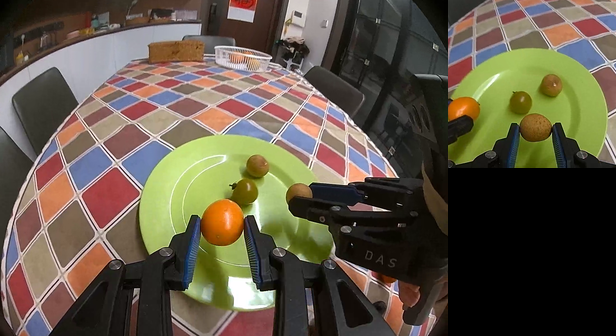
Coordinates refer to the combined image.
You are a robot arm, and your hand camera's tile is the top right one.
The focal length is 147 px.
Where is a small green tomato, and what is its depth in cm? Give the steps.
Location: (520, 102)
Opposite edges: (519, 114), (522, 91)
Size in pixels = sqrt((522 - 519)^2 + (114 - 91)^2) = 23 px
Real size: about 2.9 cm
Distance from the camera = focal length * real size / size in pixels = 147 * 2.9 / 23 = 18.5 cm
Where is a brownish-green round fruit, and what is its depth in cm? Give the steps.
Location: (551, 85)
Opposite edges: (547, 96), (555, 75)
Size in pixels = sqrt((555 - 547)^2 + (96 - 75)^2) = 22 px
Real size: about 2.9 cm
Distance from the camera = focal length * real size / size in pixels = 147 * 2.9 / 22 = 19.4 cm
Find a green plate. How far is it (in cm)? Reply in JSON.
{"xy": [491, 76], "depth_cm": 22.7}
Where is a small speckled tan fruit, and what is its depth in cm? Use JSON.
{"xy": [536, 127], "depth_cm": 11.8}
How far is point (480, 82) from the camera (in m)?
0.221
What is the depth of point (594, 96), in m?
0.174
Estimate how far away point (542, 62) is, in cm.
22.6
